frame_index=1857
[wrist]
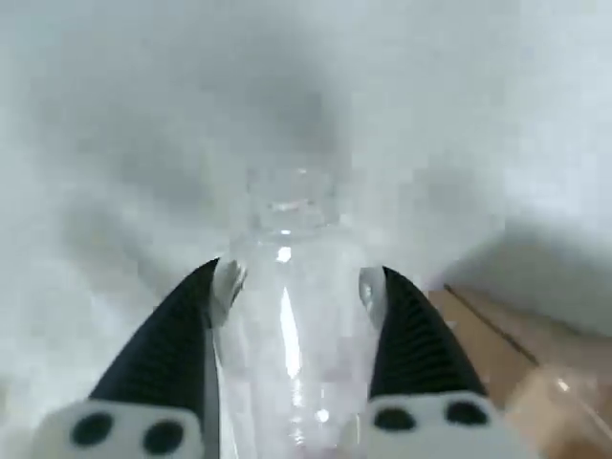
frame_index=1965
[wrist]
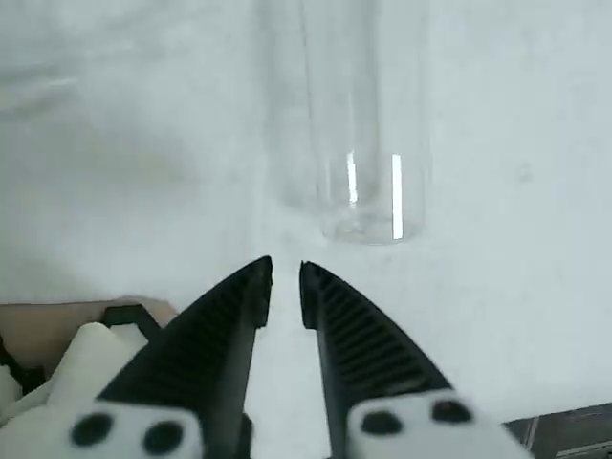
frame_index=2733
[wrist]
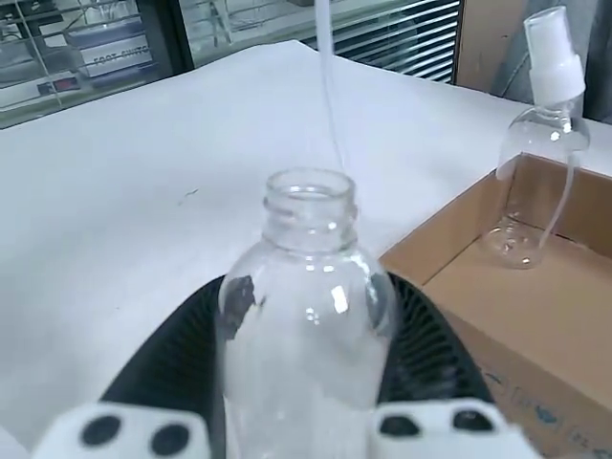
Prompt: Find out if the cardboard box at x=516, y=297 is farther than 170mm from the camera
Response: Yep.

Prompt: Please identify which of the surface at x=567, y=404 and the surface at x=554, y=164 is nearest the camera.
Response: surface at x=567, y=404

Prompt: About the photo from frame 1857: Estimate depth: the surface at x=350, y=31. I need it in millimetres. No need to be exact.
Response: 129

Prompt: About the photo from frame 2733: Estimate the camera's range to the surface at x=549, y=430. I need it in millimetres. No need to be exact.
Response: 180

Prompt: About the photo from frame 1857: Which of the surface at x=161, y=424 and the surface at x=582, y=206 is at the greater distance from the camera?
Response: surface at x=582, y=206

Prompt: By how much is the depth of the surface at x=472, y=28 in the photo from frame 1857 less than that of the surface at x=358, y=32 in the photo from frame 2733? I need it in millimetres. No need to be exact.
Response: 713

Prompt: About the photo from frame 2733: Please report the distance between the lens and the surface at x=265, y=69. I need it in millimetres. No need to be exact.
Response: 645

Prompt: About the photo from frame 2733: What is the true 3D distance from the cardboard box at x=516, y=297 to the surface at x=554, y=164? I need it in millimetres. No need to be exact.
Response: 82

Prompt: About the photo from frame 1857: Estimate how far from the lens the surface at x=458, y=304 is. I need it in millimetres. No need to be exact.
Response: 171

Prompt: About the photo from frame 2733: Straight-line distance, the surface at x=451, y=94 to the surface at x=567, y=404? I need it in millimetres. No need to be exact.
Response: 425

